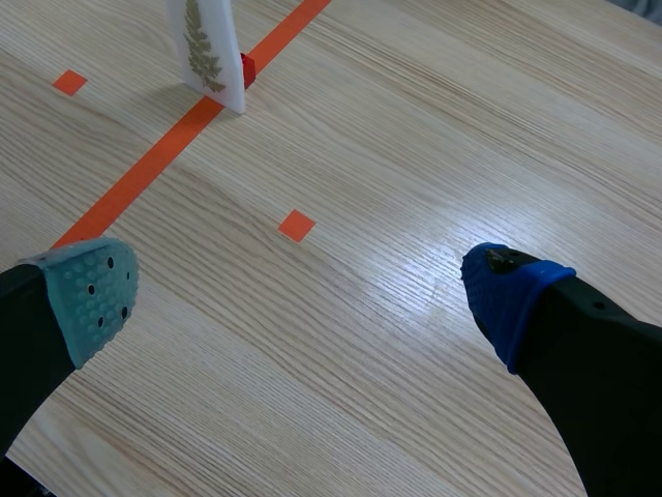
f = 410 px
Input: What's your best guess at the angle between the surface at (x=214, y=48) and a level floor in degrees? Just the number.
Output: 90
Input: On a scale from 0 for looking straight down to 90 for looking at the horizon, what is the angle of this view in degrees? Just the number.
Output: 22
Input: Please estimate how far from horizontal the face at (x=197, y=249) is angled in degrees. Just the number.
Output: 0
